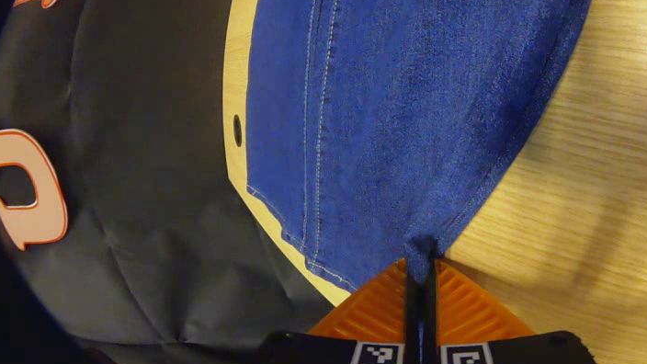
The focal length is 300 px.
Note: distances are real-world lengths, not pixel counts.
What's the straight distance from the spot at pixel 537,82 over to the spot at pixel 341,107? 11.6 centimetres
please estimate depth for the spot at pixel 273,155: 30.5 centimetres
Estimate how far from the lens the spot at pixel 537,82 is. 7.2 centimetres
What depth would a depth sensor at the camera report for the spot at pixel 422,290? 11.4 centimetres
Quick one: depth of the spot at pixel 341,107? 17.1 centimetres
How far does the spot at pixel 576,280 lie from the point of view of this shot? 7.7 centimetres
